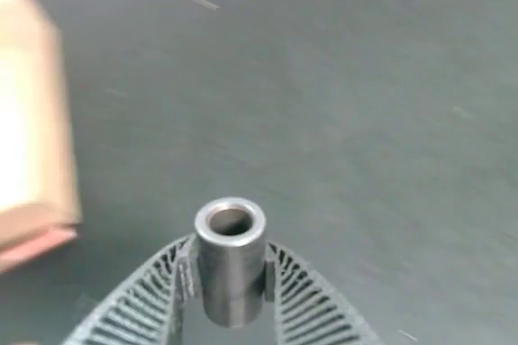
Can I get the width of the black sleeve at <230, 275>?
1.9 cm

Measure longest side of the black sleeve at <230, 275>.
4.2 cm

